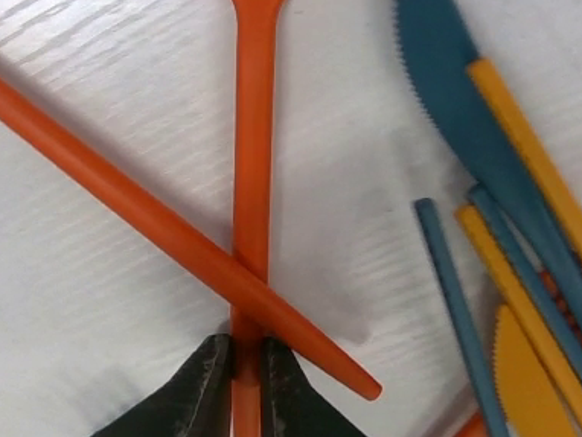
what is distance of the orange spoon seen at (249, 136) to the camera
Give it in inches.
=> Around 4.9 in
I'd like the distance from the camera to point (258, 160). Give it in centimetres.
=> Around 12.6 cm
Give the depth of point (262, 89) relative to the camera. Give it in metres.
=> Around 0.122 m
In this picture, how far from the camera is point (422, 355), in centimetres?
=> Around 14.8 cm
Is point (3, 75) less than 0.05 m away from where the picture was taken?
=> No
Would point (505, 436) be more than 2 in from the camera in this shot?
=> Yes
